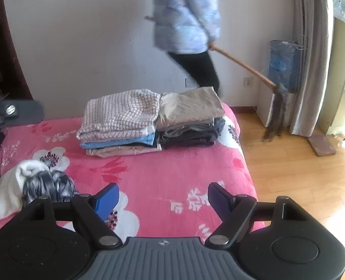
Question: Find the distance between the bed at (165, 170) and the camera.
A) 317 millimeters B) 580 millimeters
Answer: B

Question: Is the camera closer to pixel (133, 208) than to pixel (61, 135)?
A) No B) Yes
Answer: B

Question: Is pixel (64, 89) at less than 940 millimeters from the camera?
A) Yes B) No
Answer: B

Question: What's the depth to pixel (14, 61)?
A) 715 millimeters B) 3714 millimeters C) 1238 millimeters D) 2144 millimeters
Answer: C

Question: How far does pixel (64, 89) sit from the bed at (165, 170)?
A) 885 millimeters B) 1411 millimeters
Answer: B

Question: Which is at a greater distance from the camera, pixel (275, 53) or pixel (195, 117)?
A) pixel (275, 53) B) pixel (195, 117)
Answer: A

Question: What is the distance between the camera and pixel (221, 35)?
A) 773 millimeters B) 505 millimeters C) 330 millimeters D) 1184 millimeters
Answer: D

